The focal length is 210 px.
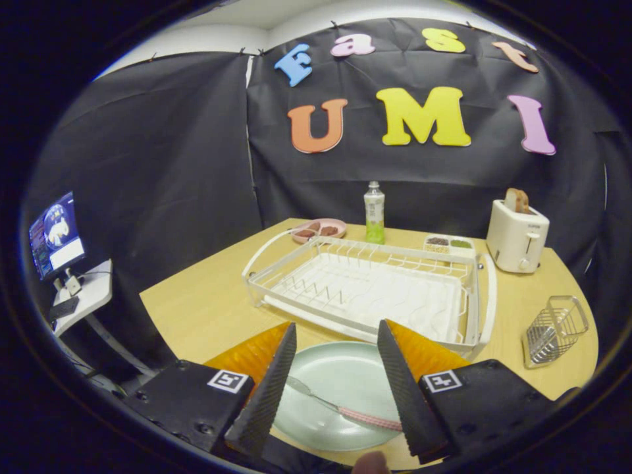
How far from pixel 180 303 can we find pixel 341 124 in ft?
2.925

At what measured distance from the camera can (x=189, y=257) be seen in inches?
33.33

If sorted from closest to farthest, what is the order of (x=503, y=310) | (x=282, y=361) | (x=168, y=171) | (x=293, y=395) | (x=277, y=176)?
(x=282, y=361)
(x=293, y=395)
(x=503, y=310)
(x=168, y=171)
(x=277, y=176)

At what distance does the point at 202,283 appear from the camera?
19.80 inches

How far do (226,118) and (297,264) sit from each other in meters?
0.891

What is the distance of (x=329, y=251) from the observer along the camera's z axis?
0.611 meters

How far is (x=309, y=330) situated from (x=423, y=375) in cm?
29.3

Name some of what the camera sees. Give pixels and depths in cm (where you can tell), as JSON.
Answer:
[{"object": "basket", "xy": [554, 330]}, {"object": "spoon", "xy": [344, 409]}, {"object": "plate", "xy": [341, 382], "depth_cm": 20.9}, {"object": "table", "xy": [196, 309], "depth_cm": 38.8}, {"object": "rack", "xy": [367, 293], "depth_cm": 40.9}]

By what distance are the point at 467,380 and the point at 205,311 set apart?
467 mm

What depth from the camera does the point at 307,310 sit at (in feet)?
1.002

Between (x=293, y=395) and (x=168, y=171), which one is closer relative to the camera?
(x=293, y=395)

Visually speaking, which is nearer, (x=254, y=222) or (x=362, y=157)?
(x=362, y=157)

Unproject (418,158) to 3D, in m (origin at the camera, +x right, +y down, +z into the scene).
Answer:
(0.356, -0.329, 0.646)

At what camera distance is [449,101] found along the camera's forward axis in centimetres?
48.3

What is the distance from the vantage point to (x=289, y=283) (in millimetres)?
474

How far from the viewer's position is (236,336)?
0.317 meters

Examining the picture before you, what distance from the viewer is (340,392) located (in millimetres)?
193

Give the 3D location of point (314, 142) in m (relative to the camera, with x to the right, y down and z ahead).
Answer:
(-0.018, -0.470, 0.838)
